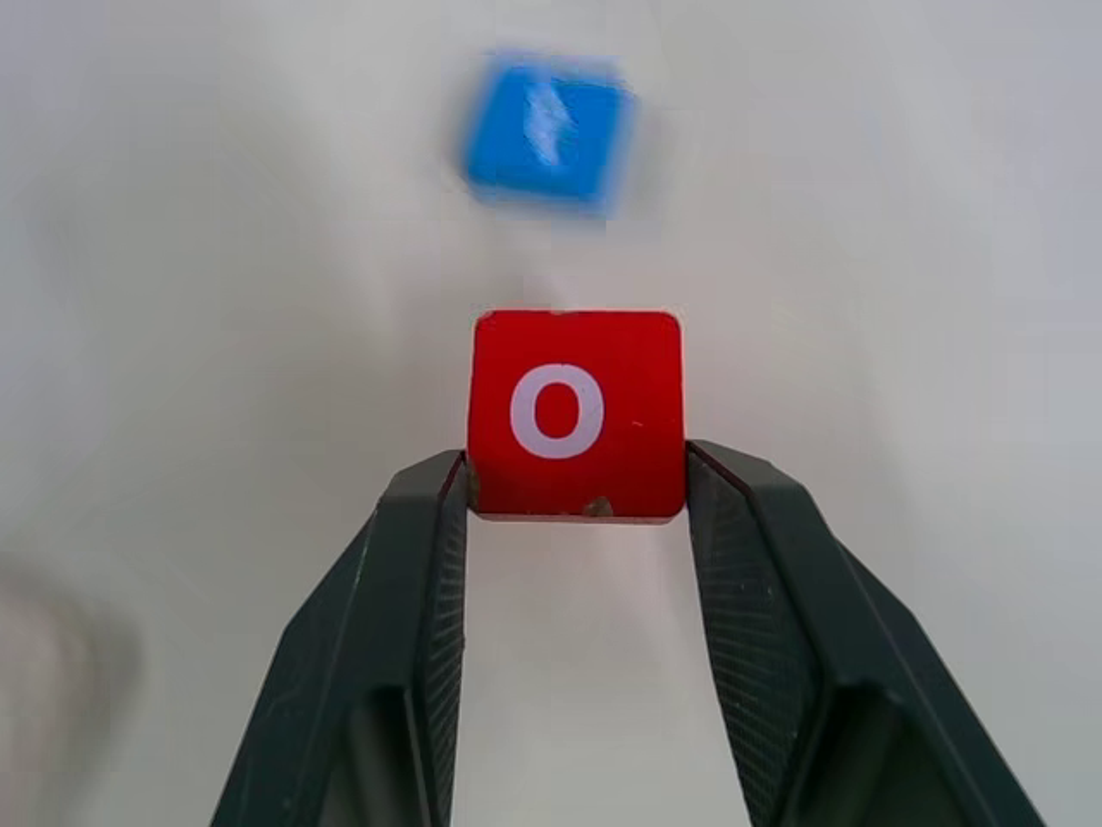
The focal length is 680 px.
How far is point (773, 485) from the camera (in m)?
0.077
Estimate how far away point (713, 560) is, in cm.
8.7
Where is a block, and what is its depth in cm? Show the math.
Position in the image: (575, 421)
Edges: (469, 413), (683, 416)
Size in the image = sqrt((683 - 469)**2 + (416 - 413)**2) = 214 px
True size ~ 3.2 cm
Depth = focal length * true size / size in the image = 680 * 3.2 / 214 = 10.2 cm
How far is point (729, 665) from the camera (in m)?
0.079
